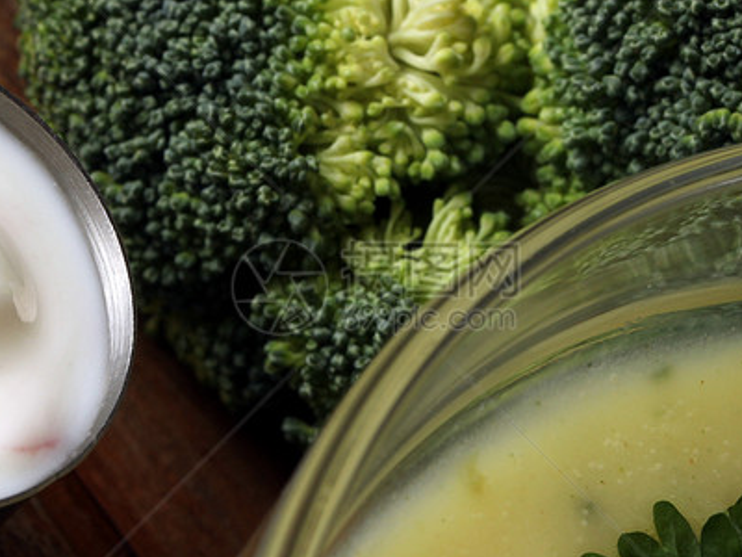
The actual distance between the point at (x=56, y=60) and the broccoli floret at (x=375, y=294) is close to 0.044 m.
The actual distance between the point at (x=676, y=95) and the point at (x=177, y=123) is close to 0.055 m.
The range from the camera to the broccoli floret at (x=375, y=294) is 0.255 m.
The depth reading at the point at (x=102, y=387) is 0.225 m.
